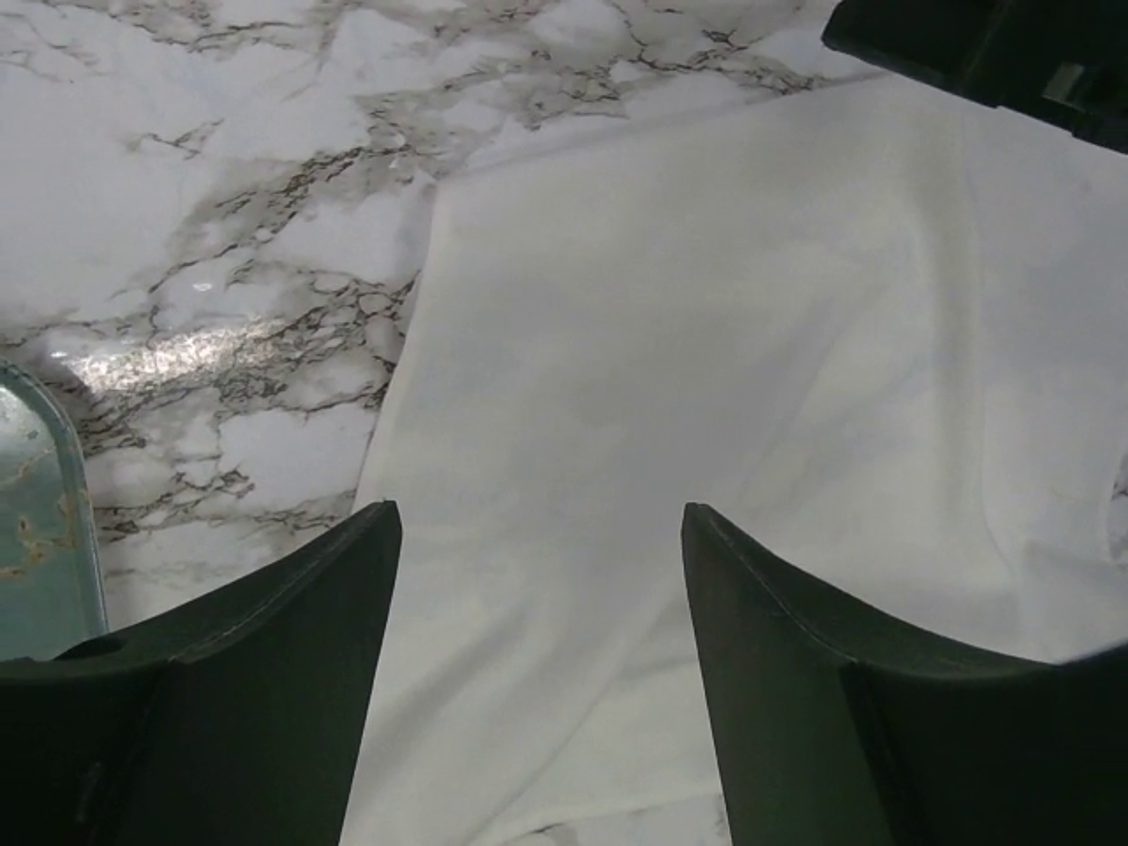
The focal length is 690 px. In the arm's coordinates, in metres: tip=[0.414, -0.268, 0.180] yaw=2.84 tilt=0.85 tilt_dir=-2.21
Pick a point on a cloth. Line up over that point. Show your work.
Cloth: at (823, 316)
Spot straight below the gripper: (426, 445)
Gap right in the picture ≈ 0.206 m
Gap up in the picture ≈ 0.060 m
Picture right, in the arm's axes = (cos(yaw), sin(yaw)) = (cos(2.84), sin(2.84)) = (-0.955, 0.297)
Picture up, in the arm's axes = (-sin(yaw), cos(yaw)) = (-0.297, -0.955)
Move = gap right × picture right + gap up × picture up = 0.206 × (-0.955, 0.297) + 0.060 × (-0.297, -0.955) = (-0.215, 0.004) m
Goal = tip + move = (0.414, -0.268) + (-0.215, 0.004) = (0.199, -0.264) m
Length of the move = √((-0.215)² + 0.004²) = 0.215 m
Lined up already (within 0.02 m)? 0.215 ≥ 0.02, so no
